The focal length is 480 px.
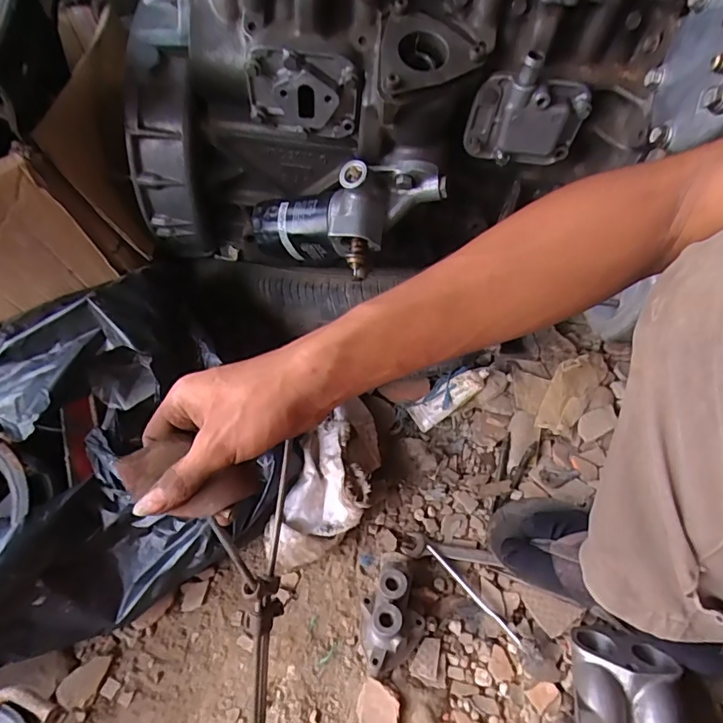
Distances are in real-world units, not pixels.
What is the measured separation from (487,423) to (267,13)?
56.4 centimetres

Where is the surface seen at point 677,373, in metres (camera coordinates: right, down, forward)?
(0.168, 0.006, 0.257)

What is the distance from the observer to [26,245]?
0.583 metres

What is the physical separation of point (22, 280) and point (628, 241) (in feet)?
2.222

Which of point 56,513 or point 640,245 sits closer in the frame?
point 640,245

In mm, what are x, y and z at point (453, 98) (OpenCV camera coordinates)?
(88, -252, 462)

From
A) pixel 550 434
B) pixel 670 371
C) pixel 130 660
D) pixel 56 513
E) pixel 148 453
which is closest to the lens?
pixel 670 371

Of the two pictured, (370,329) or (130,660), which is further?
(130,660)

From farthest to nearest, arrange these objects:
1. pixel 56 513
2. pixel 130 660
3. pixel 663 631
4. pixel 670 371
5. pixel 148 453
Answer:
pixel 130 660, pixel 56 513, pixel 663 631, pixel 148 453, pixel 670 371

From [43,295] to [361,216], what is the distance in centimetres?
44.8

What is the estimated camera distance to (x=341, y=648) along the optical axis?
1.804 feet

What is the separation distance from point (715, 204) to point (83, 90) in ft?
2.238

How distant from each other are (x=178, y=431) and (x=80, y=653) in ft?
1.437

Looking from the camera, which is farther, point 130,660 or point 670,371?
point 130,660

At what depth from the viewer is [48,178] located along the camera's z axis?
0.541 metres

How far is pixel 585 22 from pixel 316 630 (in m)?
0.681

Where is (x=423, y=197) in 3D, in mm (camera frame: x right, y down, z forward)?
(70, -184, 539)

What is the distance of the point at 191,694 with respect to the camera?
21.06 inches

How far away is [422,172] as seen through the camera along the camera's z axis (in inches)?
20.22

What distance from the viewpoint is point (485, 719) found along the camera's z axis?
506 mm

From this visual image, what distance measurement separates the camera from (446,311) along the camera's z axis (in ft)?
0.946

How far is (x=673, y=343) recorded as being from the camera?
0.249m

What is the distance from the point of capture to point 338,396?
29.9cm
